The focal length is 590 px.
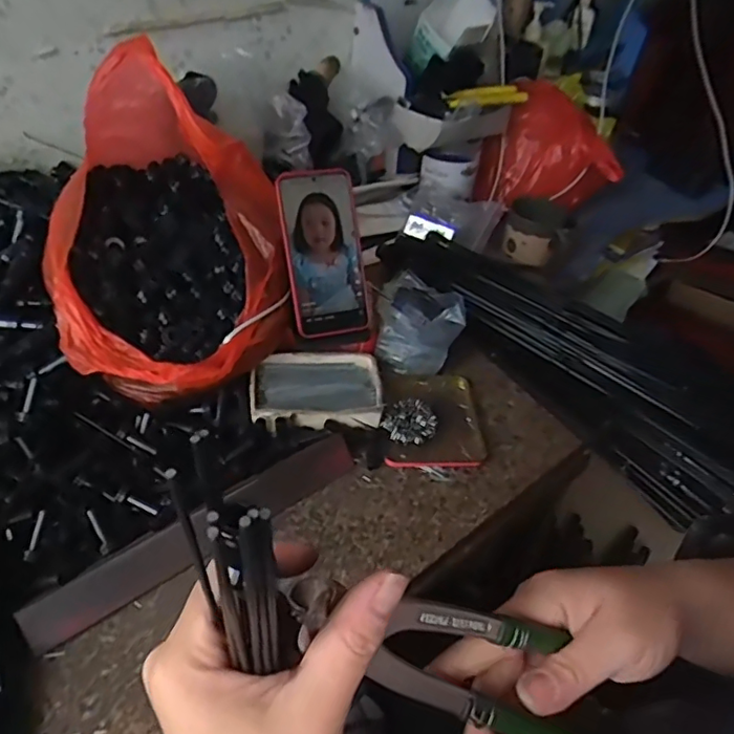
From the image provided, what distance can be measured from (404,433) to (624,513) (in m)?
1.030

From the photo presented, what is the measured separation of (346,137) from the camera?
0.879m

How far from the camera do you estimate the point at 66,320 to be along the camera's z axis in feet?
1.651

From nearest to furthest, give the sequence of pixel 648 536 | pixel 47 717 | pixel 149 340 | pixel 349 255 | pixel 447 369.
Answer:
pixel 47 717, pixel 149 340, pixel 349 255, pixel 447 369, pixel 648 536

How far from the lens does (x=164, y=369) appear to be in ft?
1.681

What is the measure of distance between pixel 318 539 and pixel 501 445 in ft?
0.691

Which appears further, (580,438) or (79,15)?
(79,15)

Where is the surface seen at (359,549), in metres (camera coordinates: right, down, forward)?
(-0.007, 0.155, 0.498)

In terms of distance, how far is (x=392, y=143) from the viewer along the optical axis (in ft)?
2.990

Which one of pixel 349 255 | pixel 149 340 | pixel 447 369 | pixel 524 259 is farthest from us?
pixel 524 259

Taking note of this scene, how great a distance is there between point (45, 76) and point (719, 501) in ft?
2.835

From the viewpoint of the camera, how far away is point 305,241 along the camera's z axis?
58.9 cm

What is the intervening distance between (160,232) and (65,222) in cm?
8.3

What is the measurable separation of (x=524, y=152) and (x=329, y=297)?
0.547m

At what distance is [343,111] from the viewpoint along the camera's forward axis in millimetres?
852

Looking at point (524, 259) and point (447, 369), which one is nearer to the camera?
point (447, 369)

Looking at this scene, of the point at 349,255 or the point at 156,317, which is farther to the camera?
the point at 349,255

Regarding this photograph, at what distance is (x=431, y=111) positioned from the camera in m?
0.860

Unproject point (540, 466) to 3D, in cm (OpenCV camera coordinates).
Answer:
(17.1, 9.7, 57.7)

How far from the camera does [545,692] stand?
25.2cm

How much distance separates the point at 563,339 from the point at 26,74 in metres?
0.683

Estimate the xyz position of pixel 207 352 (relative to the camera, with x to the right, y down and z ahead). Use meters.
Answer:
(-0.148, -0.013, 0.544)

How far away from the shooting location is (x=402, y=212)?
2.937ft
